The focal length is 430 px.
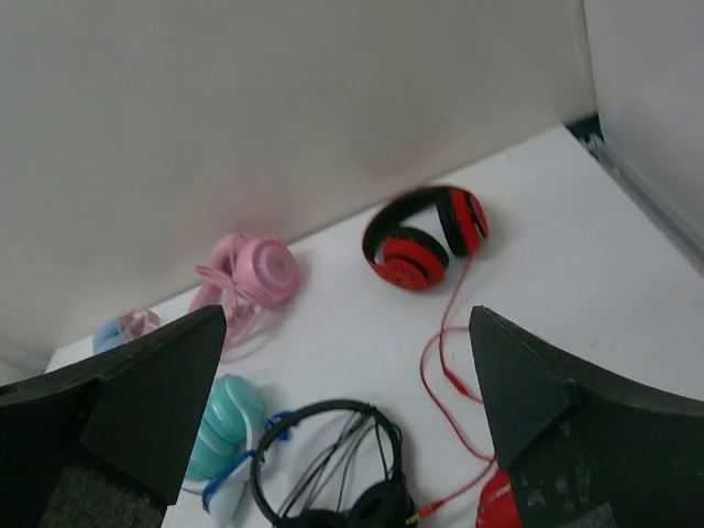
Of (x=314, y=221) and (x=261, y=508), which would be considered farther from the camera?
(x=314, y=221)

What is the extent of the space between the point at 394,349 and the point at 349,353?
0.065 metres

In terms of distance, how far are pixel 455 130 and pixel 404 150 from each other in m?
0.084

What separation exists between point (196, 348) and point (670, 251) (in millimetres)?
518

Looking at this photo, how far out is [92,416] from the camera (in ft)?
0.254

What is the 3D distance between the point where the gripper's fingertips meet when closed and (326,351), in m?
0.460

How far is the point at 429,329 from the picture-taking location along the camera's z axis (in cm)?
54.3

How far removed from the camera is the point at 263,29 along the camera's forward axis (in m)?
0.532

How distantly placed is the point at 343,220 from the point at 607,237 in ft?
1.356

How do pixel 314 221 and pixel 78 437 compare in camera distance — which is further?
pixel 314 221

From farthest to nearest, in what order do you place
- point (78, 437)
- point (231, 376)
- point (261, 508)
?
point (231, 376) → point (261, 508) → point (78, 437)

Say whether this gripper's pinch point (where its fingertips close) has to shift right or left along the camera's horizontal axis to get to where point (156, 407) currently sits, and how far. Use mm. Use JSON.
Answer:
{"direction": "left", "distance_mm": 43}

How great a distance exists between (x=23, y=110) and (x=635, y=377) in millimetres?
795

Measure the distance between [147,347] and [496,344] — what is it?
0.295 ft

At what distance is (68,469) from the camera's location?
2.82 inches

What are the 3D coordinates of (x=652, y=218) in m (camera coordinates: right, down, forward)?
(0.345, -0.050, 0.506)

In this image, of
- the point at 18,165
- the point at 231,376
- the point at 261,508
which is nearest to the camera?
the point at 261,508

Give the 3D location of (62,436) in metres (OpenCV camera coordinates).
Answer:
(-0.049, 0.029, 0.070)

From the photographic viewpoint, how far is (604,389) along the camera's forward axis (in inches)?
3.03

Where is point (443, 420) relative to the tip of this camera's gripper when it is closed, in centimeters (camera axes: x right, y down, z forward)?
(9.4, 15.2, 31.3)

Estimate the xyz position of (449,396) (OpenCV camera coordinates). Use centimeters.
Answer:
(9.7, 15.0, 47.5)

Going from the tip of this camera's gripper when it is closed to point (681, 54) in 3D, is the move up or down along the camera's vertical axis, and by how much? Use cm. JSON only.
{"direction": "up", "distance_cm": 21.5}

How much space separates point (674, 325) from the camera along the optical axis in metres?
0.419

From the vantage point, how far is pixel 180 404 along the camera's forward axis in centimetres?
11.4

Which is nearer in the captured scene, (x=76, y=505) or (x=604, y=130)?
(x=76, y=505)

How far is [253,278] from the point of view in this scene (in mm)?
634

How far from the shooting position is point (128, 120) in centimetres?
59.5
